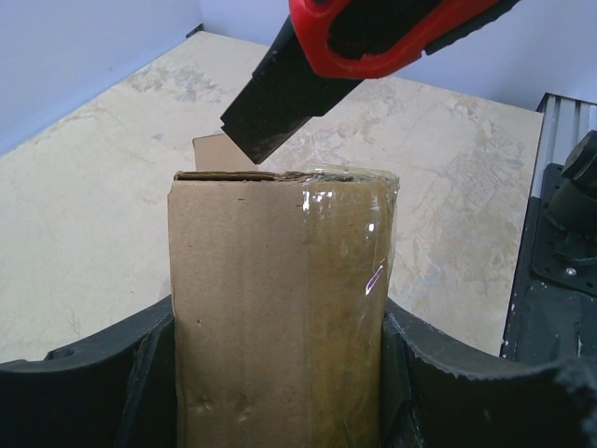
Which is farther away in this picture, the spot at pixel (289, 396) or the spot at pixel (364, 96)?
the spot at pixel (364, 96)
Which has the larger depth value, the spot at pixel (98, 126) or the spot at pixel (320, 240)?
the spot at pixel (98, 126)
Tell me the distance from the viewpoint to the spot at pixel (135, 300). A rough figure will do.
38 cm
How far does the spot at pixel (75, 242) lie from the point of view of this shot? A rough figure will do.
43 cm
Distance of the spot at pixel (164, 343) from the lens? A rough figure will do.
10 cm
What distance is there between the spot at pixel (289, 396) and the spot at pixel (135, 300)? A rough figure will do.
33 cm
